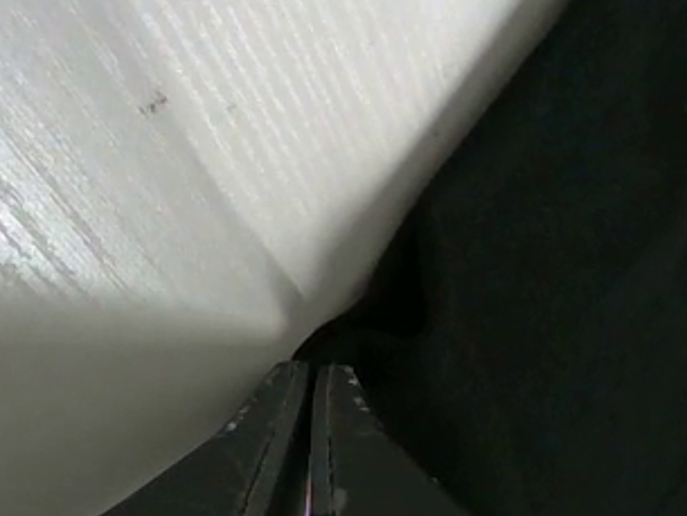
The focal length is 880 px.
(1) Which is the closer of the two, the black T-shirt at (647, 185) or the spot at pixel (447, 7)? Format: JSON
Solution: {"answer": "spot at pixel (447, 7)"}
(2) Where along the depth axis is the spot at pixel (158, 233), counting from the camera? In mm, please. Format: JSON
Solution: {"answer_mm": 126}
(3) I'm trying to figure out how much farther back the spot at pixel (478, 86) is than the spot at pixel (37, 354). Any idea? In mm, please. Format: JSON
Solution: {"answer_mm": 65}
(4) Which is further off, the spot at pixel (555, 312) or the spot at pixel (176, 492)? Format: JSON
Solution: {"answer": "spot at pixel (555, 312)"}
(5) how far away is the spot at pixel (52, 131) from the camera in this shot
In mm, please. Format: JSON
Solution: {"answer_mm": 110}
(6) Judging from the image, how far is the black T-shirt at (647, 185) from the spot at pixel (555, 312)? In mm, please. Format: JSON
Solution: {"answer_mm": 51}
